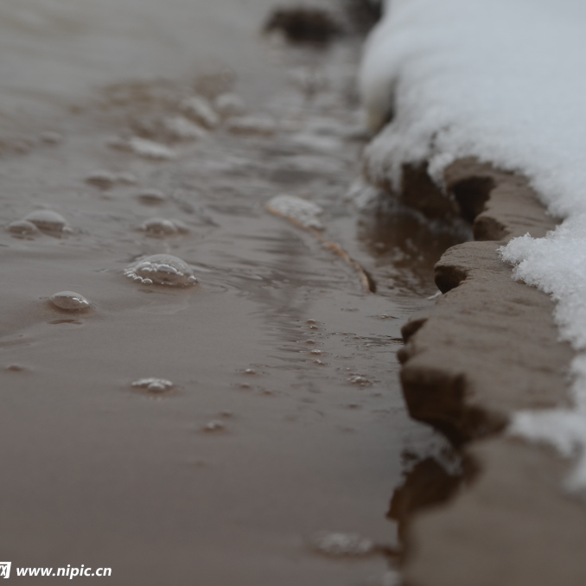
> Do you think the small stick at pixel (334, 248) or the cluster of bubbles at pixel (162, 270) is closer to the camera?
The cluster of bubbles, by the look of it.
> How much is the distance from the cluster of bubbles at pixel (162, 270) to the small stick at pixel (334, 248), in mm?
Close to 101mm.
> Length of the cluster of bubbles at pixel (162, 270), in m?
I'd say 0.031m.
